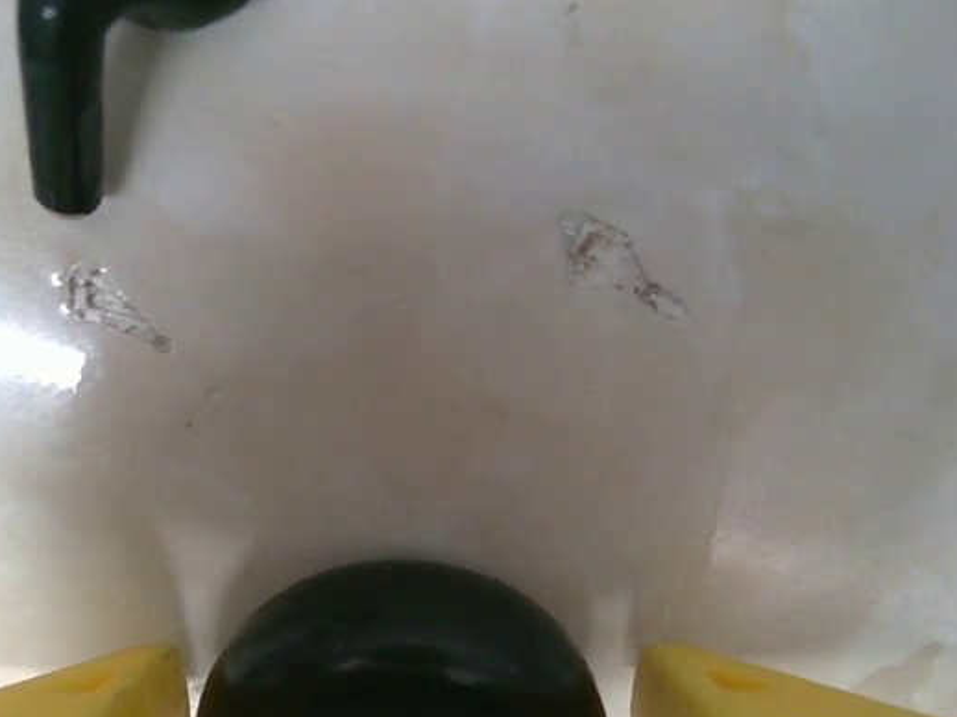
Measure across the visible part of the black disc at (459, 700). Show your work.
Actual size ≈ 4.6 cm
Endpoints: (200, 700), (601, 700)
Apparent size = 601 − 200 = 401 px
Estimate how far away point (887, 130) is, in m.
0.07
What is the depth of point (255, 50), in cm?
6.6
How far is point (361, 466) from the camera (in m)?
0.08
